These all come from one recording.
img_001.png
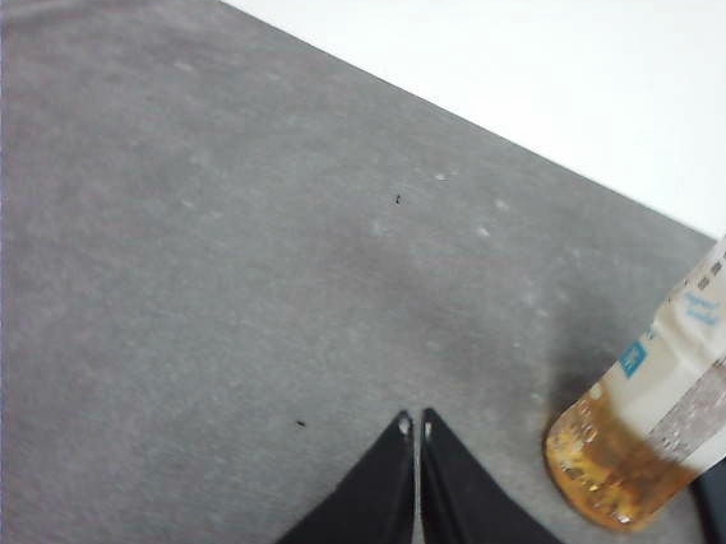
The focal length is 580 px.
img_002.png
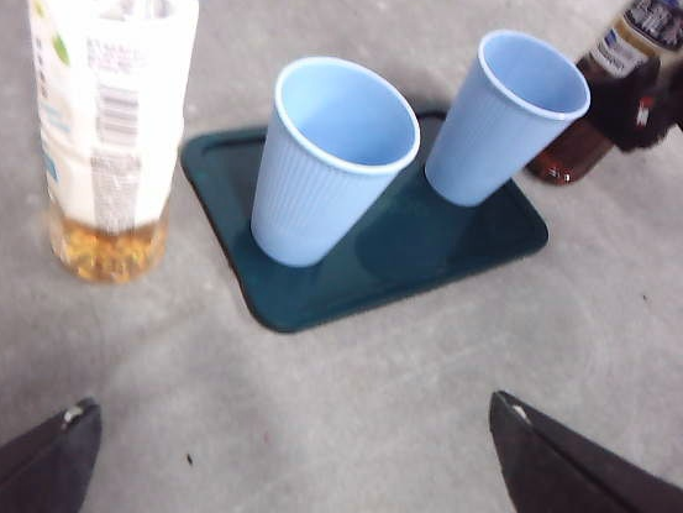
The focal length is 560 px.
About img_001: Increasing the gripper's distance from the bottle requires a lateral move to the left.
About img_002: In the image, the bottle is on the left.
